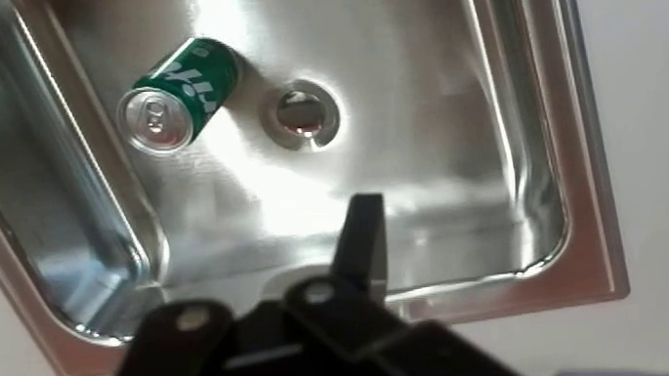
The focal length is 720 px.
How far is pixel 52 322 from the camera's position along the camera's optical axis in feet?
2.066

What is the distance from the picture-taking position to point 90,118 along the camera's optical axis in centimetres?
63.5

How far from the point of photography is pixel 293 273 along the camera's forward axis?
0.642 m

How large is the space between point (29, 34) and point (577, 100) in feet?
1.394

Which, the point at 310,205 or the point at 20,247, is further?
the point at 310,205

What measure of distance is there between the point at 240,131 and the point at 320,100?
79mm

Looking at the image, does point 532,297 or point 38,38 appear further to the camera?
point 38,38

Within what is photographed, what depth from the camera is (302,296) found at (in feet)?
0.387

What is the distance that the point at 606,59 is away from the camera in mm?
429

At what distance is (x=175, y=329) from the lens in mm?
111

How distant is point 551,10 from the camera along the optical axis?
0.418 m

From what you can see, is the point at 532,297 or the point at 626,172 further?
the point at 532,297

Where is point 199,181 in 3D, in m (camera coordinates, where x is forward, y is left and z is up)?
(0.666, 0.118, 0.007)

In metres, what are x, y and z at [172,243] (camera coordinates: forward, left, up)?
(0.691, 0.145, -0.050)

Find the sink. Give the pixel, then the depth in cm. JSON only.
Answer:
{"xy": [556, 85], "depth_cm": 44.2}

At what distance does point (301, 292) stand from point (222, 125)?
53.1 centimetres

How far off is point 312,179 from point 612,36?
0.307 metres

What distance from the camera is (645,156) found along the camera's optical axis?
45.7cm

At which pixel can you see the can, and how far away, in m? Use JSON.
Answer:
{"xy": [183, 94], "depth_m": 0.519}
